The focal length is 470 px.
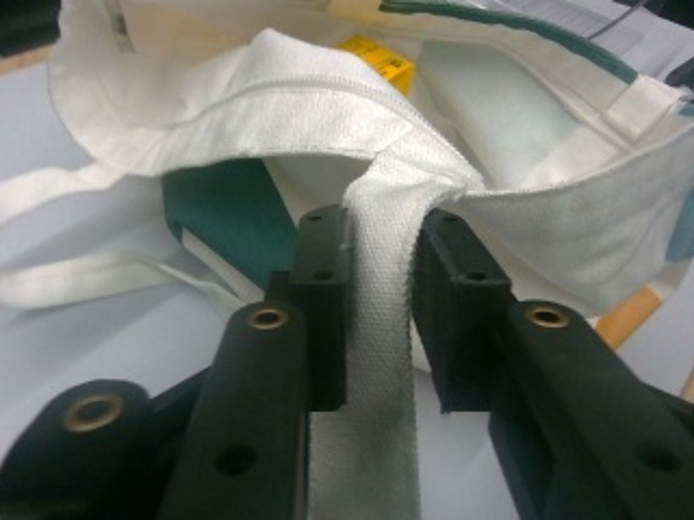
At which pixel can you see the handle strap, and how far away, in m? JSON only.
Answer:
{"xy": [376, 326], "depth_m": 0.101}

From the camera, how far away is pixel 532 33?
244 mm

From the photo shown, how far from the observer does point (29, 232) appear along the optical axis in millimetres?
282

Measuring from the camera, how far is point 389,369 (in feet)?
0.33

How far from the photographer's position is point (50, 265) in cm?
24.9

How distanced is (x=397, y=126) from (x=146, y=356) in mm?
185

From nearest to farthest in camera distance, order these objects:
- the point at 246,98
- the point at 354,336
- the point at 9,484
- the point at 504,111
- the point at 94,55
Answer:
the point at 9,484, the point at 354,336, the point at 246,98, the point at 94,55, the point at 504,111

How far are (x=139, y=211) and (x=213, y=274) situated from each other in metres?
0.07

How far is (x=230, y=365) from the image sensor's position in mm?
66

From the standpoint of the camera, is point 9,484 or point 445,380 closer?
point 9,484

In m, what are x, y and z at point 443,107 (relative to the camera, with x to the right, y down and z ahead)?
(0.054, -0.085, 0.263)

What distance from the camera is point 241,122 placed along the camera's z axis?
159mm

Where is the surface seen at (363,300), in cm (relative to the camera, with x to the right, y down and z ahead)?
(0.3, 0.9, 10.1)

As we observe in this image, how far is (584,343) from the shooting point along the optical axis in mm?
70

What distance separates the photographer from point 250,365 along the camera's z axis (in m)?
0.07

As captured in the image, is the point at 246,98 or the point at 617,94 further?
the point at 617,94

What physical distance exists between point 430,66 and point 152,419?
242mm

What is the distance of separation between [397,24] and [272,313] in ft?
0.70
